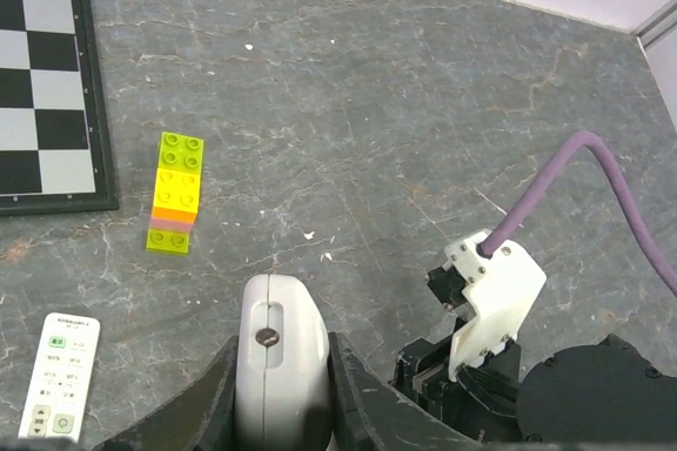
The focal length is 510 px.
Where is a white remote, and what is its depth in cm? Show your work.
Position in the image: (69, 334)
Edges: (32, 372), (88, 384)
Apparent span = sqrt((88 - 32)^2 + (384 - 372)^2) = 57 px
Real span ≈ 3.5 cm
Distance = focal length * real span / apparent span = 510 * 3.5 / 57 = 31.3 cm
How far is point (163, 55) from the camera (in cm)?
45.8
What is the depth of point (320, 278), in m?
0.441
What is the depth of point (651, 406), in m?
0.181
